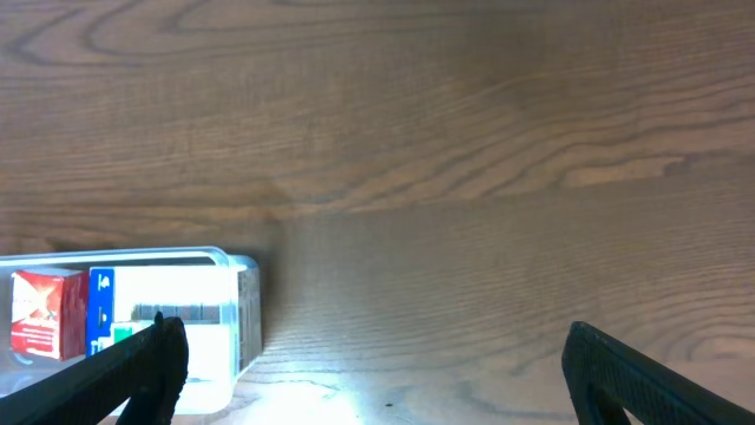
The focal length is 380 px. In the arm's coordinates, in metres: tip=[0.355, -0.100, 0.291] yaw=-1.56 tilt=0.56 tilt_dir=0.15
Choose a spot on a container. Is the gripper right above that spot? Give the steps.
Container: pixel (229, 348)
Going straight down, the gripper lands at: (401, 282)
Error right in the image ≈ -0.150 m
Error up in the image ≈ -0.054 m
Image right, in the arm's axes = (cos(yaw), sin(yaw)) = (cos(-1.56), sin(-1.56)) = (0.011, -1.000)
Image up, in the arm's axes = (-sin(yaw), cos(yaw)) = (1.000, 0.011)
Move = error right × image right + error up × image up = -0.150 × (0.011, -1.000) + (-0.054) × (1.000, 0.011) = (-0.056, 0.149) m
New position = tip + move = (0.355, -0.100) + (-0.056, 0.149) = (0.299, 0.049) m
Length of the move = √((-0.056)² + 0.149²) = 0.159 m
Lined up (within 0.02 m)? 0.159 ≥ 0.02, so no
